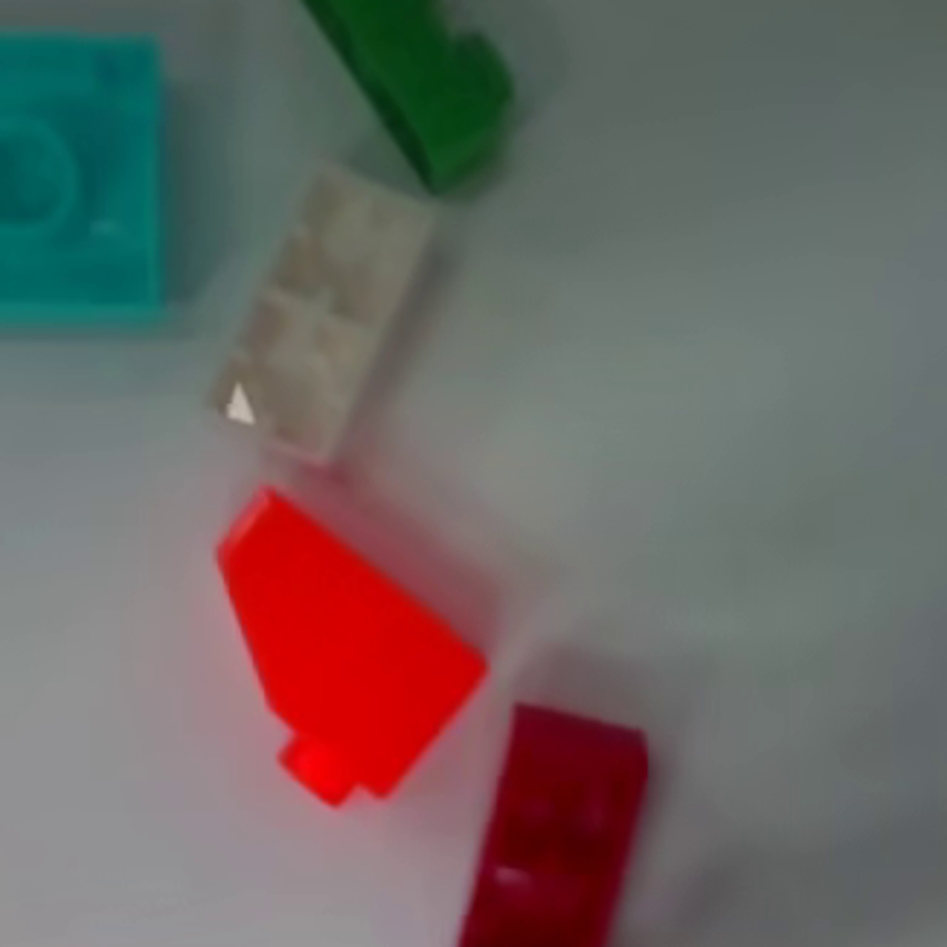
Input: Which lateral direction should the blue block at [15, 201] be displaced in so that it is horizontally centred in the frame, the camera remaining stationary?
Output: right
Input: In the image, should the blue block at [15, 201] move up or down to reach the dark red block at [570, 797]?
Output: down
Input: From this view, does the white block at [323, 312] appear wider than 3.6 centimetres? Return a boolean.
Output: false
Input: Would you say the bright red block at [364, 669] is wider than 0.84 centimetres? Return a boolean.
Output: true
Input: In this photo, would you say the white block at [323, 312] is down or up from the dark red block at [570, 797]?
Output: up
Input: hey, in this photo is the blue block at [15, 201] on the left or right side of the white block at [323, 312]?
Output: left
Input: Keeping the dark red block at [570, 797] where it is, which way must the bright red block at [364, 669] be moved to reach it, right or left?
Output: right
